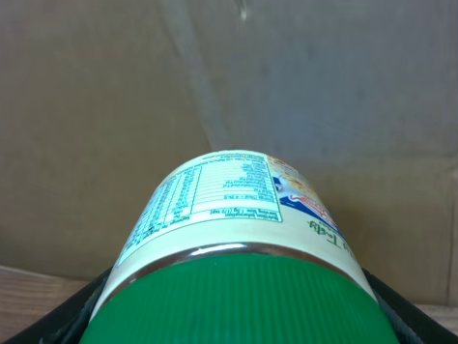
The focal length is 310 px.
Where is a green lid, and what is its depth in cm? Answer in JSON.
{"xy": [232, 299], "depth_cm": 5.5}
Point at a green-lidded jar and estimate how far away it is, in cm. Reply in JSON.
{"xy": [237, 272], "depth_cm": 6.0}
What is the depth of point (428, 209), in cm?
19.0
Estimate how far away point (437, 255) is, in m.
0.208
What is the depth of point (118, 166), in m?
0.241
